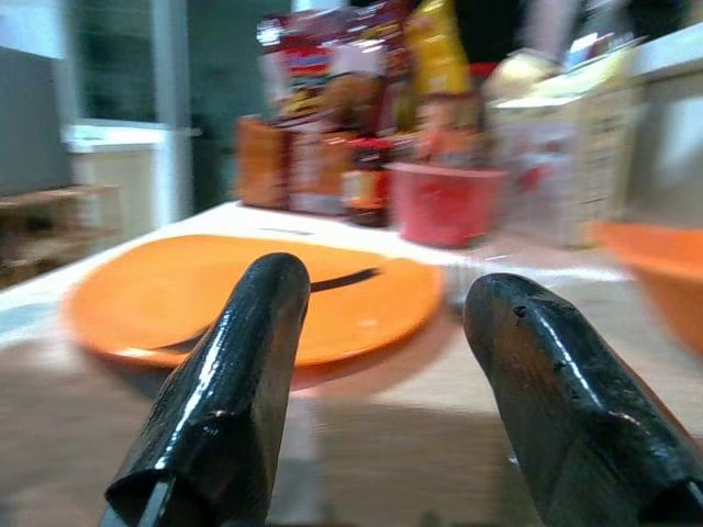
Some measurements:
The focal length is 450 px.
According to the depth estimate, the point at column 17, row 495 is 20.9 cm from the camera.
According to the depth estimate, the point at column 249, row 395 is 6.0 cm from the camera.
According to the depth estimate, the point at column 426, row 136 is 50.6 cm from the camera.
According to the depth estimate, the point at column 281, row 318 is 7.8 cm from the camera.
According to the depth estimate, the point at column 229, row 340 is 6.6 cm from the camera.
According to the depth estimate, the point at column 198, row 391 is 5.9 cm from the camera.
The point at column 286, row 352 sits 8.2 cm from the camera.
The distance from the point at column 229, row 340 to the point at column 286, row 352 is 1.8 cm.
